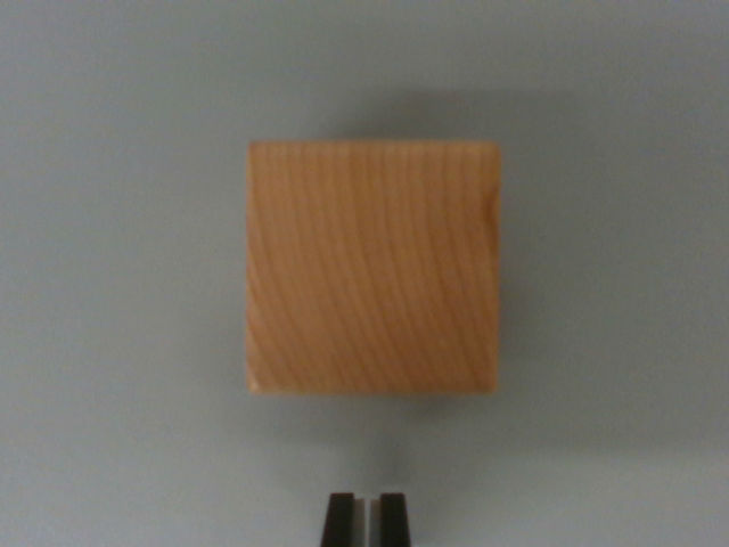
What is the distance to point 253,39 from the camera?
16.2cm

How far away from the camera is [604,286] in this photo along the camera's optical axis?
16.4 centimetres

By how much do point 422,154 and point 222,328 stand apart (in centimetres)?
6.8

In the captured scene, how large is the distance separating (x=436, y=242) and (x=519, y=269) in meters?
0.049

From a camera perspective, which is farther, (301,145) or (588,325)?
(588,325)

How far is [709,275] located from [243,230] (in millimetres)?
110

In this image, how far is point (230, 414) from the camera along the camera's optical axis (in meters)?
0.162

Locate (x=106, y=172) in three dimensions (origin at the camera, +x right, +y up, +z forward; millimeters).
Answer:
(-60, 25, 161)

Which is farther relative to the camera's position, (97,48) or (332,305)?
(97,48)

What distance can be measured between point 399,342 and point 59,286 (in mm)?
87

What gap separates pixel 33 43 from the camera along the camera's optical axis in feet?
0.526

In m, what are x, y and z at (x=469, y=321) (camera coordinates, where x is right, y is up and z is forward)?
(0.017, -0.007, 0.121)

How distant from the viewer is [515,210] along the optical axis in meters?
0.164

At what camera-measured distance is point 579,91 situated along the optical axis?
0.164 metres

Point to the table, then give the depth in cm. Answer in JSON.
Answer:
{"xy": [114, 274], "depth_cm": 16.1}

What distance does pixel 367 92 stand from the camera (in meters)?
0.163

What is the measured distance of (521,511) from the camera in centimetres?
16.4
